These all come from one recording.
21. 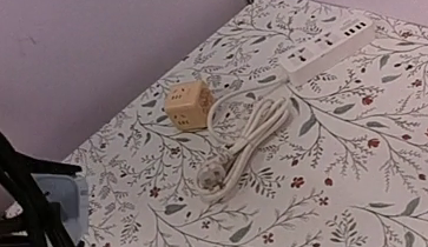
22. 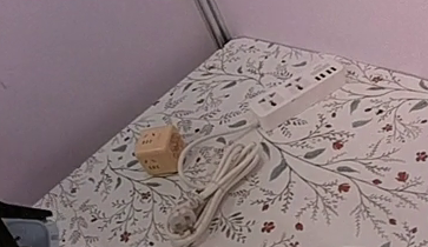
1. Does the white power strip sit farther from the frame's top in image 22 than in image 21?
yes
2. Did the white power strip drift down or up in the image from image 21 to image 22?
down
